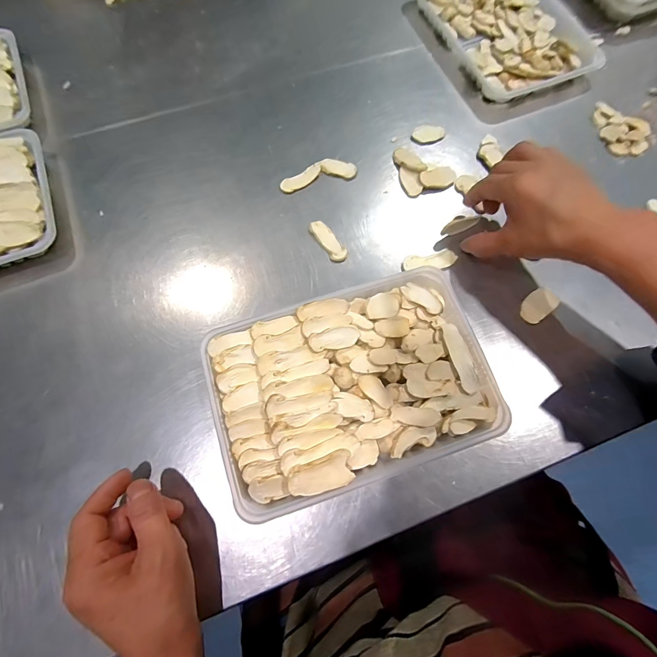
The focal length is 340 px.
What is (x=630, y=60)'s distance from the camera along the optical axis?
1.442 feet

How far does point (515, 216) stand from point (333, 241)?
167 mm

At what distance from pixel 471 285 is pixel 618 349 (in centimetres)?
14.9

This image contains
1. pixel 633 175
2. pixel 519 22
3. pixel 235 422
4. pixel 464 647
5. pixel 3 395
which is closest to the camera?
pixel 464 647

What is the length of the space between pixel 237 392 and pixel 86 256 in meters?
0.223

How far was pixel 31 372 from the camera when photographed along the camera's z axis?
31.5cm

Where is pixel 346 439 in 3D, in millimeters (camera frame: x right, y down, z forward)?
(14, 89, 276)

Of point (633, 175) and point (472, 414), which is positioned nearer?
point (472, 414)

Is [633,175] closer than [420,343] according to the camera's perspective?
No

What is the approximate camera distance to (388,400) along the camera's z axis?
291 mm

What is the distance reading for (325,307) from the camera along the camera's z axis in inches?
12.03

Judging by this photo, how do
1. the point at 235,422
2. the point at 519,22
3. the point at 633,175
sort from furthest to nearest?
1. the point at 519,22
2. the point at 633,175
3. the point at 235,422

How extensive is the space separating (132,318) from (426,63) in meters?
0.469

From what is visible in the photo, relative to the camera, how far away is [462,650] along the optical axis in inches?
7.42

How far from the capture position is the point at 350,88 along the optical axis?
1.434 feet

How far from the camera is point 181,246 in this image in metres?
0.386

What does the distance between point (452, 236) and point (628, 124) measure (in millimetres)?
268

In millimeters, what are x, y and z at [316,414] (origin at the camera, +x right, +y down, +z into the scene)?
(-10, 70, 279)

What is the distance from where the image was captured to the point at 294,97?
437mm

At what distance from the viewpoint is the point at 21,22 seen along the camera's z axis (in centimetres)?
45.2

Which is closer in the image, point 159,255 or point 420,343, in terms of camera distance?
point 420,343

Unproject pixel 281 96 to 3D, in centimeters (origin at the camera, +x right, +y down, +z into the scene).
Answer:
(-6.0, -29.6, 43.8)

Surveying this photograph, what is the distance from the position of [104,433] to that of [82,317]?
4.48 inches
